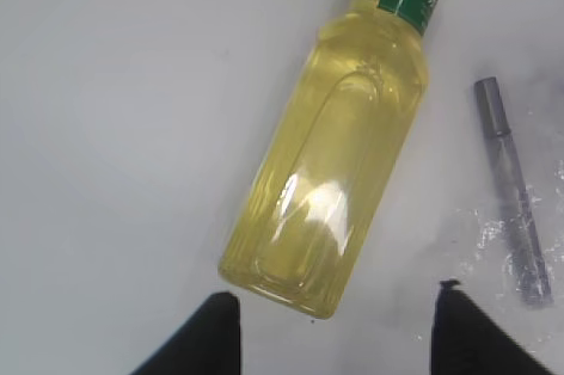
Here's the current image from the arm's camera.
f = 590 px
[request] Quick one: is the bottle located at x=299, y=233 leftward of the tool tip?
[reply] yes
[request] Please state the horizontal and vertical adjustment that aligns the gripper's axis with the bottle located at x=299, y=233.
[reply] left by 15 mm; down by 46 mm
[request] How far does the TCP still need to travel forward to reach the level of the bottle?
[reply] 140 mm
